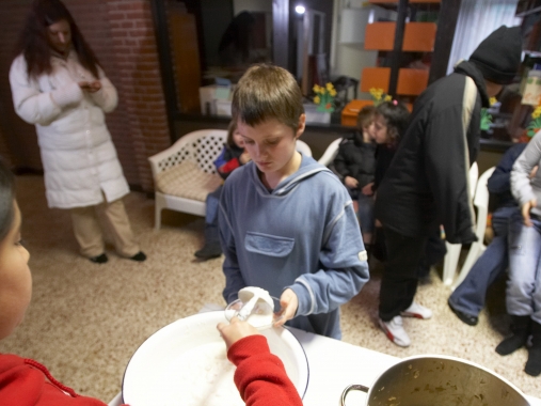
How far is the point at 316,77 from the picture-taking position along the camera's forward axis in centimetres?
275

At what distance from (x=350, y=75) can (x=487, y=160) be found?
3.52ft

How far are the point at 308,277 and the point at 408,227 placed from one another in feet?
2.98

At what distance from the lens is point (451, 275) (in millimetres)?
2125

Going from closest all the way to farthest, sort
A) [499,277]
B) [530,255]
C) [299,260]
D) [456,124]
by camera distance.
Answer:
[299,260] → [456,124] → [530,255] → [499,277]

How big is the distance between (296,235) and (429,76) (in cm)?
184

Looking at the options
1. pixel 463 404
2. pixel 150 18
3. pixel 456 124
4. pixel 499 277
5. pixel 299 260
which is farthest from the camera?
pixel 150 18

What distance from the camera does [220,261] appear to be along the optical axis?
2.33 metres

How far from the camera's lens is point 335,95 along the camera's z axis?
2.64 metres

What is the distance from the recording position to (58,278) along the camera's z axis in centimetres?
216

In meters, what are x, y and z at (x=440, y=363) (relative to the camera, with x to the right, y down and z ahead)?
(0.27, 0.26, 0.59)

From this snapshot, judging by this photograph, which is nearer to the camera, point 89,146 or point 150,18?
point 89,146

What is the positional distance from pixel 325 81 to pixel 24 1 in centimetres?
266

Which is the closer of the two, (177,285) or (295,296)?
(295,296)

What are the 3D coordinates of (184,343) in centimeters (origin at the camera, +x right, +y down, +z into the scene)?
(-19, 30, 74)

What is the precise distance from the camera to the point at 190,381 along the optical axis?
27.4 inches

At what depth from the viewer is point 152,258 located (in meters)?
2.37

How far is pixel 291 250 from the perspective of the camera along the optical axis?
837 millimetres

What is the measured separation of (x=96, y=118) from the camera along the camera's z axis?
6.33 ft

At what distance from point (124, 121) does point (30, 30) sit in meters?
1.56

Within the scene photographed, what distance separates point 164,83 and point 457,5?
79.2 inches

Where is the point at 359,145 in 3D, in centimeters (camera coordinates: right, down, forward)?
(53, -35, 219)

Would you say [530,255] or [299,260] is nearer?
[299,260]
